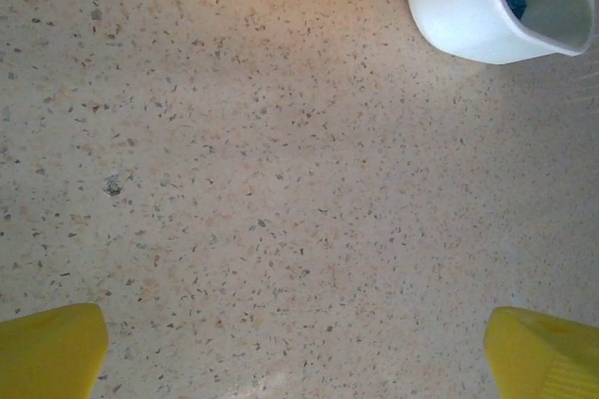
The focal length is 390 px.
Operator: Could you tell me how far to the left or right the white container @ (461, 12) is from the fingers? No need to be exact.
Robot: Right 0.10 m
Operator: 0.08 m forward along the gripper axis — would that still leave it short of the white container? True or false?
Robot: True
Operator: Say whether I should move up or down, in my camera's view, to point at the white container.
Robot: Up
